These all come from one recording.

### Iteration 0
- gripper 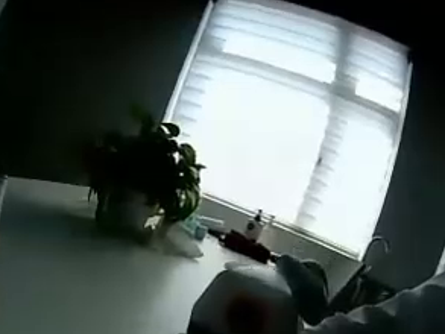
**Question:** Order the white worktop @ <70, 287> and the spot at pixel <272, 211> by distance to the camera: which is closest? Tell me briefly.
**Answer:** I'd say the white worktop @ <70, 287>.

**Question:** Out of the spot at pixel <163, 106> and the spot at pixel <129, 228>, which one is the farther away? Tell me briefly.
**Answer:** That would be the spot at pixel <163, 106>.


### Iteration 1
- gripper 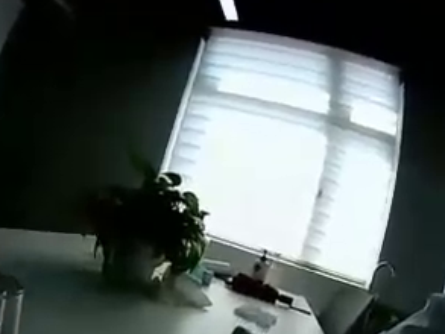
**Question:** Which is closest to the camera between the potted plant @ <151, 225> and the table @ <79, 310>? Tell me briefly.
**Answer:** The table is the nearer one.

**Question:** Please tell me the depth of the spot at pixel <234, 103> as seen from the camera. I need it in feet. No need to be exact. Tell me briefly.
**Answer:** Looks like 9ft.

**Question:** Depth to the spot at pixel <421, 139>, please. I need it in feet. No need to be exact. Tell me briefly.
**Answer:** About 7ft.

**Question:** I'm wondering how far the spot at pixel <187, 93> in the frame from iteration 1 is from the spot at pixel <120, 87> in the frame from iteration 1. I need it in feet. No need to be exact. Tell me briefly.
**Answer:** Close to 2ft.

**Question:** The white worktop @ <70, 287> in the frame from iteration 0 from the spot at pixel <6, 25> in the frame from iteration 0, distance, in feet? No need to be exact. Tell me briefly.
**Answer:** About 10ft, straight-line.

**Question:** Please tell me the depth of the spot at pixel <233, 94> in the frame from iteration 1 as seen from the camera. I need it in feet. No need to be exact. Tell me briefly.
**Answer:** About 9ft.

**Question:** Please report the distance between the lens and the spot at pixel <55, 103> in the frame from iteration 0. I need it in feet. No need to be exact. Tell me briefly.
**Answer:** It's about 9ft away.

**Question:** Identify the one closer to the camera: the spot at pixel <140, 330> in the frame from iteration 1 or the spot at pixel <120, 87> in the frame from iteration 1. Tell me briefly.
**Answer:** Closer: the spot at pixel <140, 330> in the frame from iteration 1

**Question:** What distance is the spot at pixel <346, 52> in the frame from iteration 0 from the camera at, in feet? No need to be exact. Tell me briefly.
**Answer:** Estimated at 8ft.

